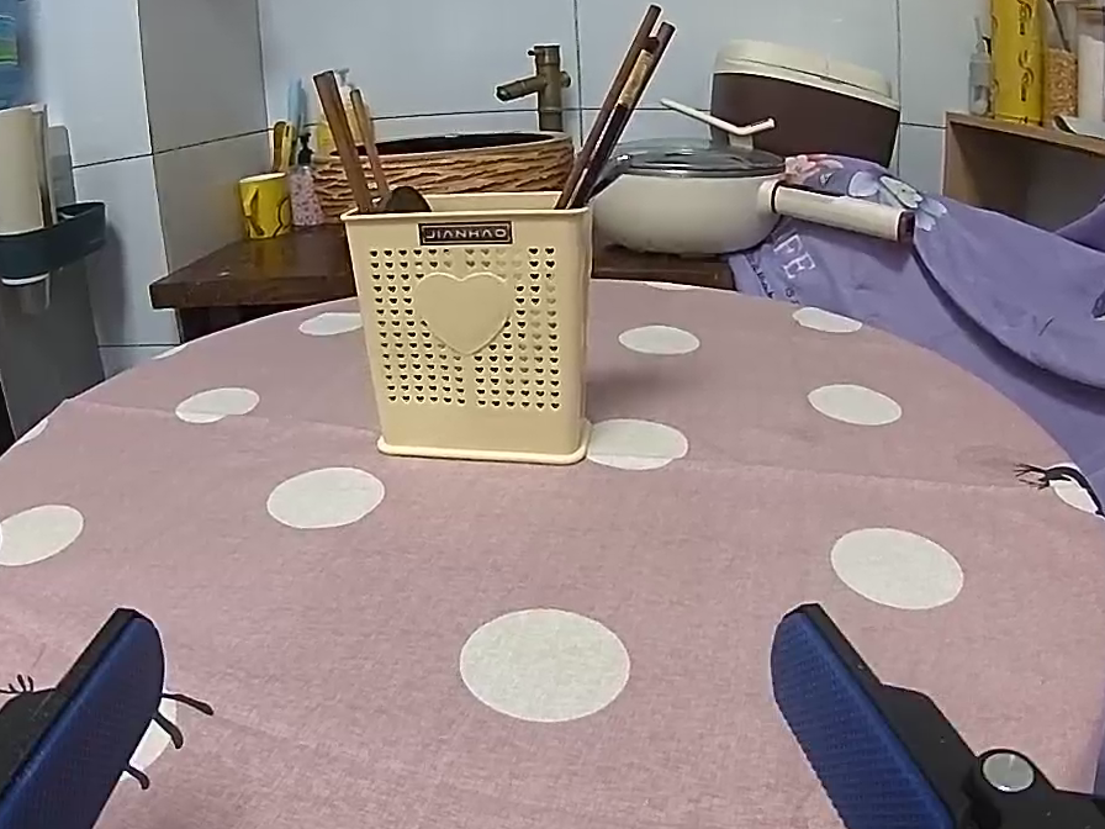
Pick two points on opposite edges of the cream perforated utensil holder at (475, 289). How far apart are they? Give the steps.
Actual span ≈ 13.4 cm
Edges: (363, 328), (586, 328)
Span in pixels = 586 - 363 = 223 px
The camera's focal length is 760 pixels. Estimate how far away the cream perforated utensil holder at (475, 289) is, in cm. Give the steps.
Depth = focal length * actual span / span in pixels = 760 * 13.4 / 223 = 45.7 cm
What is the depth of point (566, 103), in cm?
127.2
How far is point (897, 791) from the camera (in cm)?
6.8
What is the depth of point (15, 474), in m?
0.49
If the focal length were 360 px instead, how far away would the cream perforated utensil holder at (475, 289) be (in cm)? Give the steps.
Depth = focal length * actual span / span in pixels = 360 * 13.4 / 223 = 21.6 cm
